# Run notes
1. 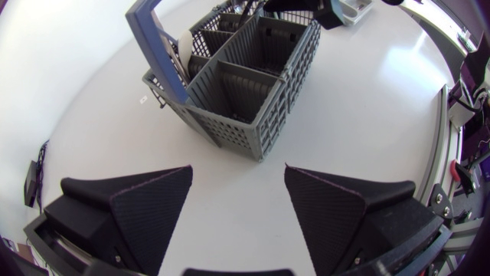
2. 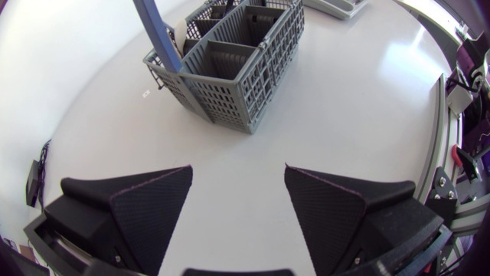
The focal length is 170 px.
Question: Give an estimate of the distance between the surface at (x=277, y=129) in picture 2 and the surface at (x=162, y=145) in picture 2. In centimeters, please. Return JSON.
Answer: {"estimate_cm": 18.6}

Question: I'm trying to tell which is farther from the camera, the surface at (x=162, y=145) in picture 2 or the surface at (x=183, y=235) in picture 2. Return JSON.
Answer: {"estimate": "surface at (x=162, y=145) in picture 2"}

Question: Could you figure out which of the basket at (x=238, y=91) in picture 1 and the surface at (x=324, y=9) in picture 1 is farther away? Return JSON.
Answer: {"estimate": "basket at (x=238, y=91) in picture 1"}

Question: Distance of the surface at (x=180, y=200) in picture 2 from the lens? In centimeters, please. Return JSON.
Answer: {"estimate_cm": 8.6}

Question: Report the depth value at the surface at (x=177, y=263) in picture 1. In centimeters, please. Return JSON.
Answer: {"estimate_cm": 17.9}

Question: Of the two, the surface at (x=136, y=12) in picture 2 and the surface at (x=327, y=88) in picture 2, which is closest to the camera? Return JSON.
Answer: {"estimate": "surface at (x=327, y=88) in picture 2"}

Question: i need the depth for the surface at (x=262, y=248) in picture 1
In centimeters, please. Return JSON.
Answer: {"estimate_cm": 17.6}

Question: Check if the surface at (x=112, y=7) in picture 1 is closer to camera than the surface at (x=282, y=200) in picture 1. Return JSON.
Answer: {"estimate": false}

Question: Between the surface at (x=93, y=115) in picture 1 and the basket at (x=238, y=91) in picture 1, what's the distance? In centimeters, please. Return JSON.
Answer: {"estimate_cm": 43.7}

